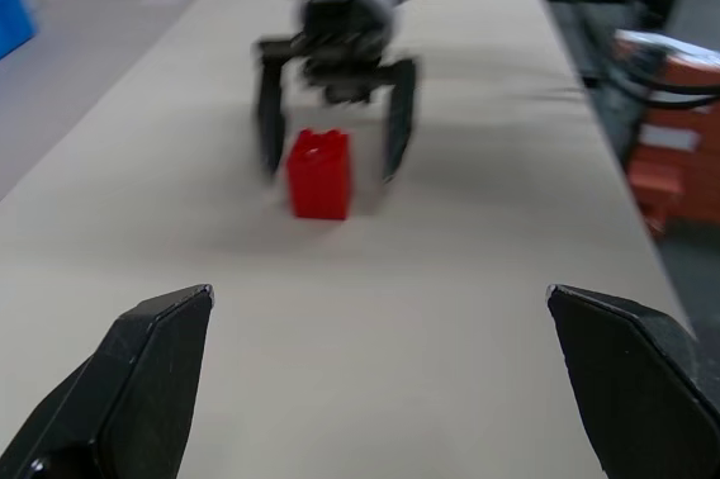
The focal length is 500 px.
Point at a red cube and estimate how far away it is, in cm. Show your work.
Position in the image: (320, 186)
Edge pixels: (318, 134), (318, 218)
Apparent size = 218 − 134 = 84 px
True size ≈ 4.4 cm
Distance = focal length × true size / apparent size = 500 × 4.4 / 84 = 26.2 cm
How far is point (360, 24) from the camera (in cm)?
26.3
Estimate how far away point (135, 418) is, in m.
0.07
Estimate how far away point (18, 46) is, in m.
0.55
